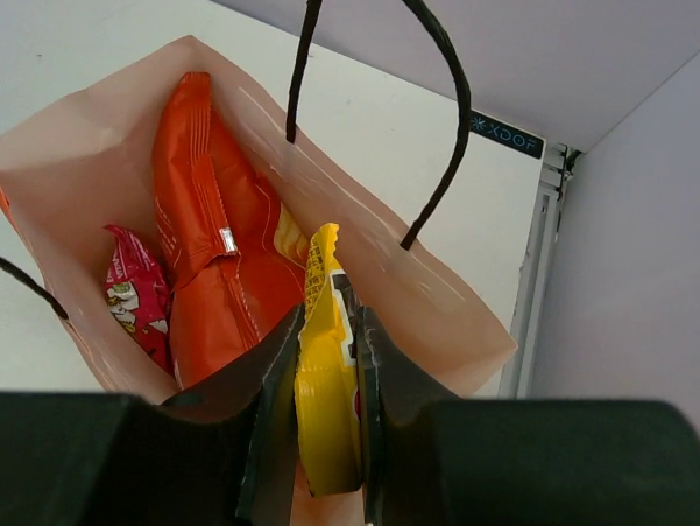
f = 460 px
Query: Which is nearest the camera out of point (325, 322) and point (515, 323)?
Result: point (325, 322)
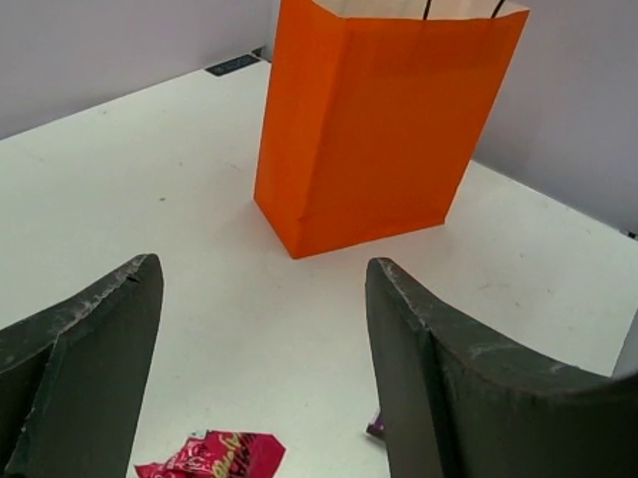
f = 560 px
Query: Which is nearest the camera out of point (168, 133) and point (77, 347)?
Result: point (77, 347)
